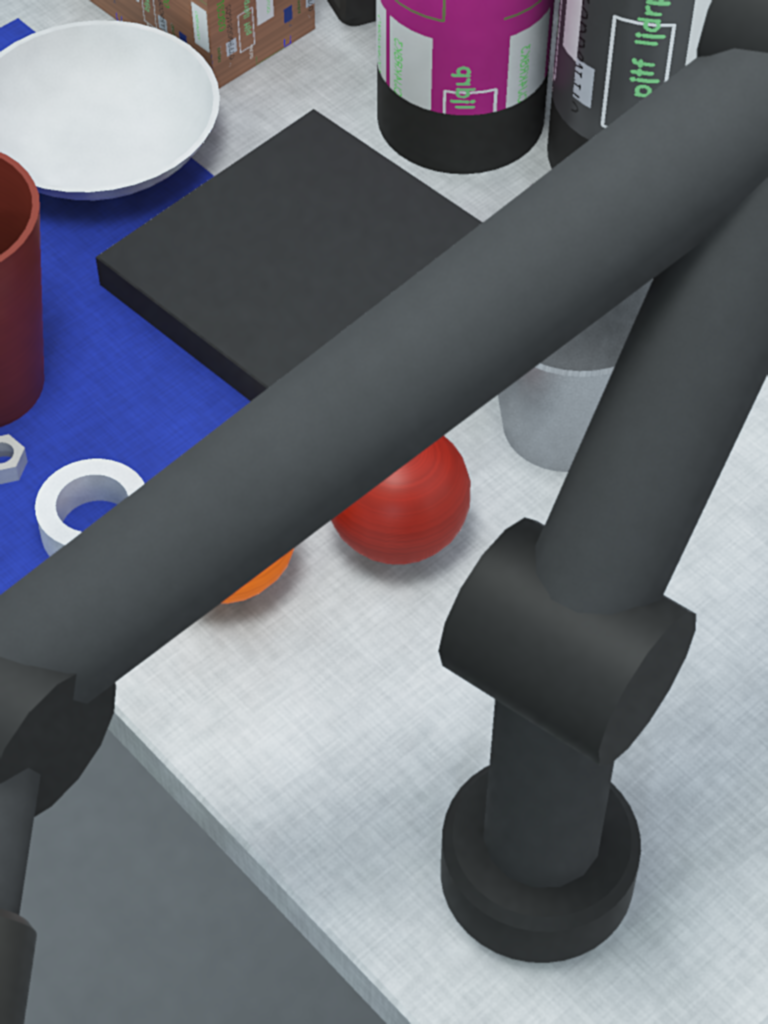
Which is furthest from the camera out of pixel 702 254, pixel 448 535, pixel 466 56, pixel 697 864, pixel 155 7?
pixel 155 7

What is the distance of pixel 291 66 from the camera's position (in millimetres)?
1090

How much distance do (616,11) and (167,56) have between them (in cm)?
25.4

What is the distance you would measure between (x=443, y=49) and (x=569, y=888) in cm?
42.6

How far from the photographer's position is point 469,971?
0.78m

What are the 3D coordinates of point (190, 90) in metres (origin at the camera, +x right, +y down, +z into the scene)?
(-0.100, -0.218, 1.049)

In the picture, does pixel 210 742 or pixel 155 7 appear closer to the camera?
pixel 210 742

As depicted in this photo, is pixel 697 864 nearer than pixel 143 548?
No

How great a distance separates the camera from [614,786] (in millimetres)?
789

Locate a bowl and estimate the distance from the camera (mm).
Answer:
(103, 107), 1062 mm

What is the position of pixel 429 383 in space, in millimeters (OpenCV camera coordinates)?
(13, -38, 596)

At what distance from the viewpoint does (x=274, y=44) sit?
1.09 metres

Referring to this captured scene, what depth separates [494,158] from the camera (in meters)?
1.03

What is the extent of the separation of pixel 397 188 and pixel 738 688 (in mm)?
311

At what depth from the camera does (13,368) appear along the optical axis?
0.91 metres

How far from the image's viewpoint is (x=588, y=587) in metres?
0.64

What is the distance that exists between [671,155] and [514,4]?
1.337 ft

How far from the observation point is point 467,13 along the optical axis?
3.144 feet
